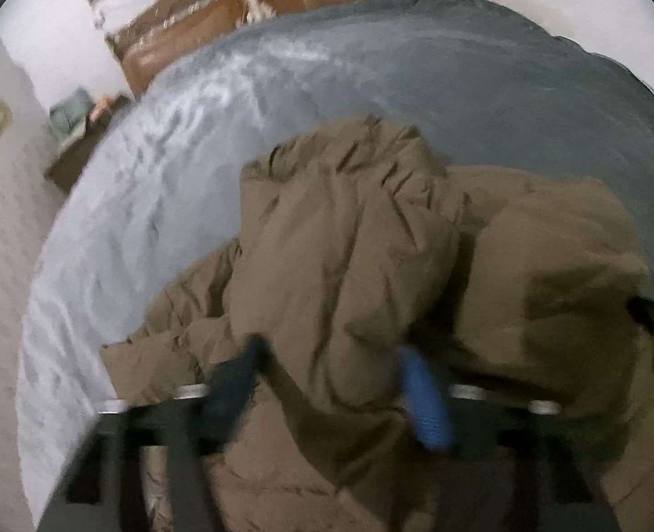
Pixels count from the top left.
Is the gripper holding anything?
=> Nothing clearly held; its jaws are apart over the brown jacket.
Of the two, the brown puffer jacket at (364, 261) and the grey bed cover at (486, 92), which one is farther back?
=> the grey bed cover
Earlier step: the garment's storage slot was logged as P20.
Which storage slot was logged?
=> Slot P20.
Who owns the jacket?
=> I can't tell from the photo who owns the jacket.
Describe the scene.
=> A rumpled brown puffer jacket lies on a bed with a shiny grey cover. Two dark gripper jaws reach in from the bottom of the view. Part of a brown headboard and a small bedside surface with some items show at the upper left.
